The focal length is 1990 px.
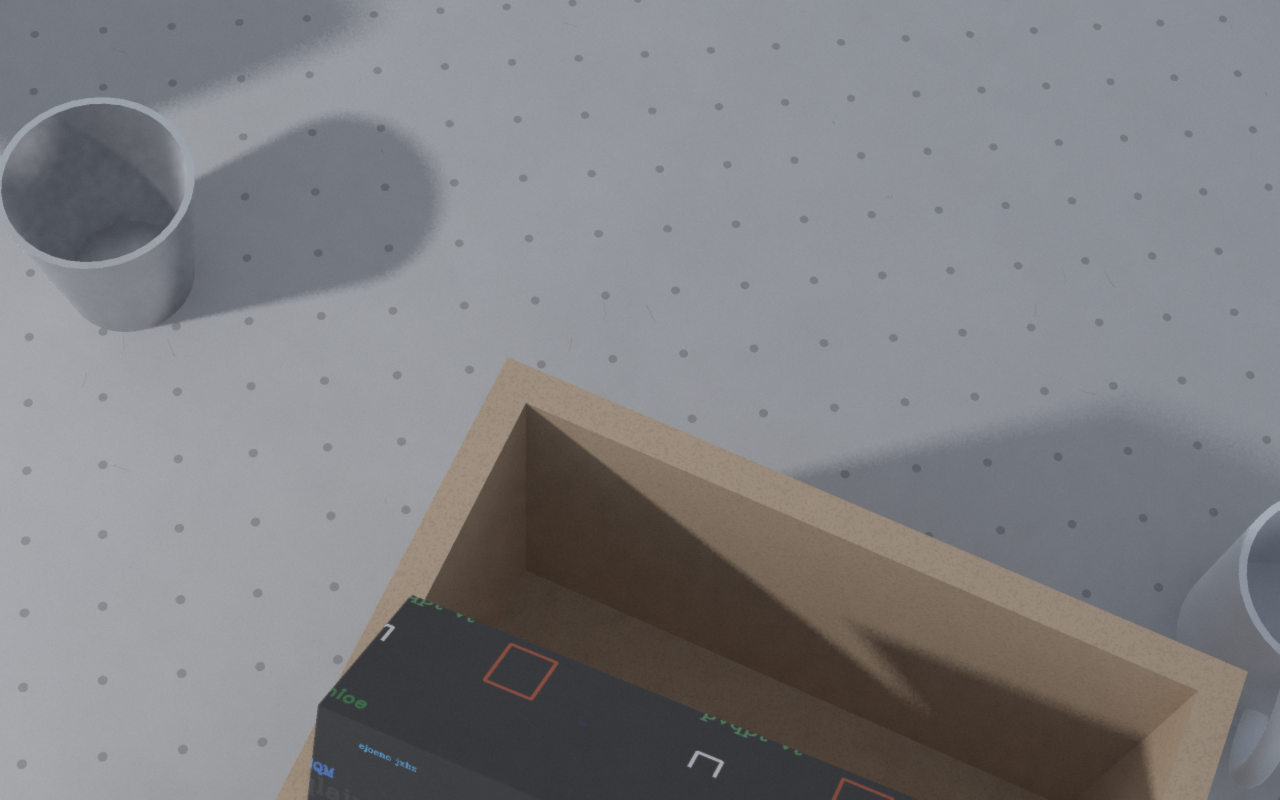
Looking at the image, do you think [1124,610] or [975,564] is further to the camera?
[1124,610]

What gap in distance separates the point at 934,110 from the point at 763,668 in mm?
283

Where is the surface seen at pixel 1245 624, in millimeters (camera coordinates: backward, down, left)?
(-743, 84, -227)

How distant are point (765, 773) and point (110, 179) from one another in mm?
427

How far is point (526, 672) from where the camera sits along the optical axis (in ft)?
1.910

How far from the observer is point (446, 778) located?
21.69 inches

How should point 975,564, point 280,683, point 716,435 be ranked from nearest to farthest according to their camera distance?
point 975,564 < point 280,683 < point 716,435

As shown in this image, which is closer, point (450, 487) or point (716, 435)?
point (450, 487)

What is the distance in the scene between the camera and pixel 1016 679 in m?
0.686

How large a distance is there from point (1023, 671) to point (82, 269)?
1.267ft

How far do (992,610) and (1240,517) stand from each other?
241 mm

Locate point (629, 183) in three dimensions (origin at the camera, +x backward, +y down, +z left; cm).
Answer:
(-88.9, -9.7, 0.5)

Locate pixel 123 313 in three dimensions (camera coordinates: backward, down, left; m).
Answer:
(-0.823, -0.036, 0.214)

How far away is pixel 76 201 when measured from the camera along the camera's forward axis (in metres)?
0.839

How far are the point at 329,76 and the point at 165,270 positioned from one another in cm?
14.7

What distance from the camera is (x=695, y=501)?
2.195 ft

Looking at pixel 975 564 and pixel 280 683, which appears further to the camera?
pixel 280 683

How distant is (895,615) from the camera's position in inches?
26.84

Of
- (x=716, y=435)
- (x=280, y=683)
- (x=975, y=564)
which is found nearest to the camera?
(x=975, y=564)

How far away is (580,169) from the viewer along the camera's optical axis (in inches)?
35.08

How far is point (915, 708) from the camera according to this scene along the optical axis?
75.5cm

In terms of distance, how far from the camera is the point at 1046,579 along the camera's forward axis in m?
0.823

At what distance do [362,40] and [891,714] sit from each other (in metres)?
0.391
